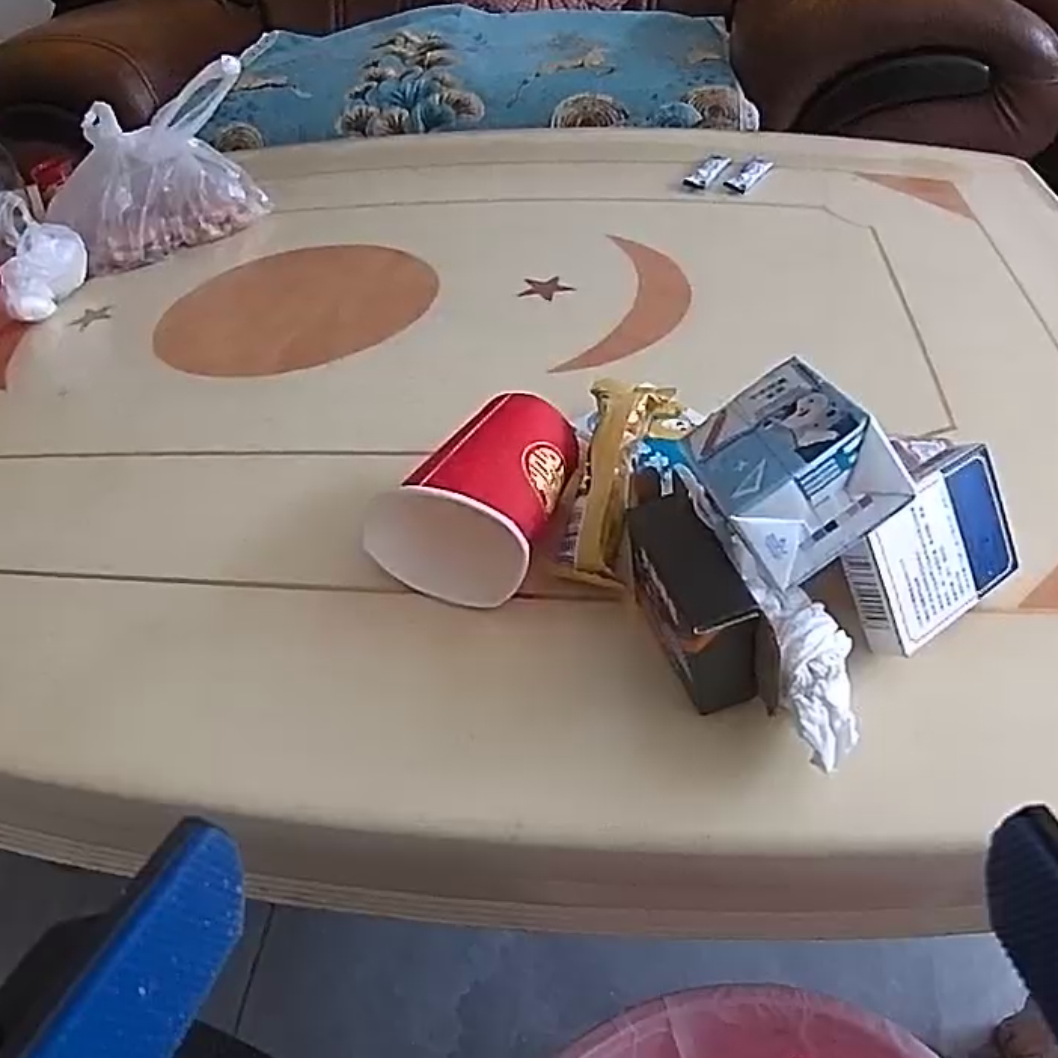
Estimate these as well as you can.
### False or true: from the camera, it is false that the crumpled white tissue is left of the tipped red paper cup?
true

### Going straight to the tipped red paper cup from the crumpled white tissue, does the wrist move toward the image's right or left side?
left

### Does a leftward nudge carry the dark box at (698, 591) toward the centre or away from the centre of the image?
toward the centre

